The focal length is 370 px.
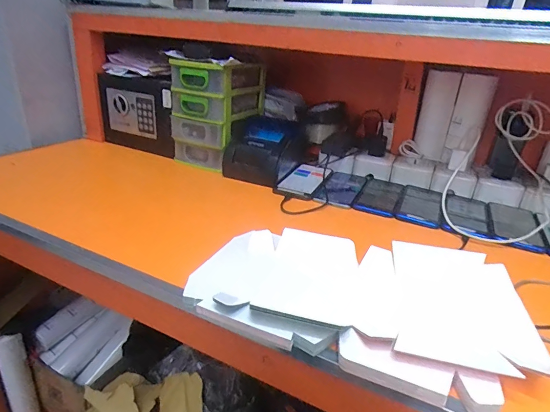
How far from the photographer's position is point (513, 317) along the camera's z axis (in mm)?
391

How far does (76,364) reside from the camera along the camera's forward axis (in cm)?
98.4

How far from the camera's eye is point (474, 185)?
0.749m

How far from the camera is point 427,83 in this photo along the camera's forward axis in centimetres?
82.6

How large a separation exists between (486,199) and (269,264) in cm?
50.0

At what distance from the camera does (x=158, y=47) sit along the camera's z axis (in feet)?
2.767

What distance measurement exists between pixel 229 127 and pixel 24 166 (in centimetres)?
49.7

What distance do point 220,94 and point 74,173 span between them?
20.69 inches

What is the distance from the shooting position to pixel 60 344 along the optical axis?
1.009m

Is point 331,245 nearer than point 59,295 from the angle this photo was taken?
Yes

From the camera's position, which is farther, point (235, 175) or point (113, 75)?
point (113, 75)

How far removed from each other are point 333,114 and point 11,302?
0.929 meters

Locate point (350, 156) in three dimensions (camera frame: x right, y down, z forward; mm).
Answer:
(172, -111, 847)

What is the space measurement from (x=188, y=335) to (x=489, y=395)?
34.1cm

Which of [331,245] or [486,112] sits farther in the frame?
[486,112]

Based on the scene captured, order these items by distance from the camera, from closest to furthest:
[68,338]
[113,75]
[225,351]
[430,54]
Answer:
[225,351] < [430,54] < [113,75] < [68,338]

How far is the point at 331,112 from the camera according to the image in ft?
3.148

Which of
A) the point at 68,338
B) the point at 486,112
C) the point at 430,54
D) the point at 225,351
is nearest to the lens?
the point at 225,351

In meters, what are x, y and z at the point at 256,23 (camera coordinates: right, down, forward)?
(-0.033, -0.334, 0.684)

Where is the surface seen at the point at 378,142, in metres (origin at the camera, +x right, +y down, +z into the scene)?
(0.232, -0.143, 0.838)

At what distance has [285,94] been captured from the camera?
0.955 meters

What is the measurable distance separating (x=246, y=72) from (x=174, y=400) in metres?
0.737

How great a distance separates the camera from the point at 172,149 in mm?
881
